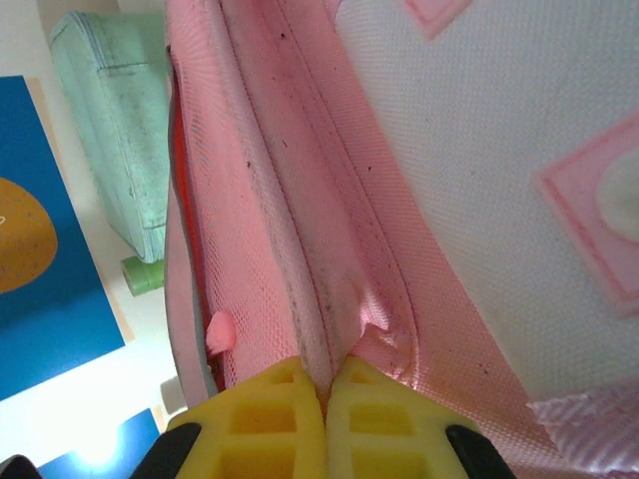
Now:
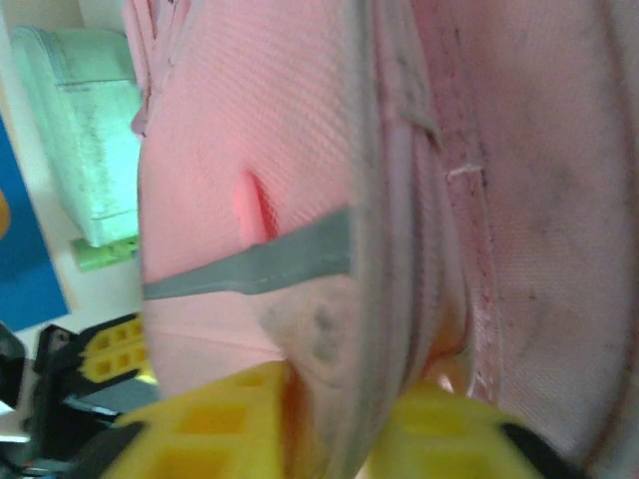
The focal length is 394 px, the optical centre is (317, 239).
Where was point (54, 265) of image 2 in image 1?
[107, 292]
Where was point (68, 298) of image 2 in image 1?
[122, 329]
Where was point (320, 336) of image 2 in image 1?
moved
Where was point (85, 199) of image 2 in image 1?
[136, 204]
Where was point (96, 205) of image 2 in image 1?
[148, 211]
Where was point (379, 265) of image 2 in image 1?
moved
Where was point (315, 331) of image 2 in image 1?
moved
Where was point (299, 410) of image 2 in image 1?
moved
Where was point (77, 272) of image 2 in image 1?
[130, 297]
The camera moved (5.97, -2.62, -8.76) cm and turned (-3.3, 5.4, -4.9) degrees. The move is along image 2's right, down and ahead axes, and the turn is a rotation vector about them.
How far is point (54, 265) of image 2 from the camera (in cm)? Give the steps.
Match in image 1: (107, 292)
Lens distortion: small
Without the rotation = (107, 292) rotated by (3.3, -5.4, 4.9) degrees = (55, 251)
Parallax in y = 251 - 265 = -14 px
Pixels from centre = 251 - 239 = 12 px
Depth = (focal length * move down - pixels from centre * move ahead) / parallax = (394 * (-2.62) - 12 * (-8.76)) / (-14) = (-1032.28 - (-105.12)) / (-14) = -927.16 / (-14) = 66.2 cm
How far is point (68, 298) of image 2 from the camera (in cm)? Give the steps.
Match in image 1: (122, 329)
Lens distortion: small
Without the rotation = (122, 329) rotated by (3.3, -5.4, 4.9) degrees = (69, 290)
Parallax in y = 290 - 298 = -8 px, too small to triangulate
Depth by eye: about 68.5 cm
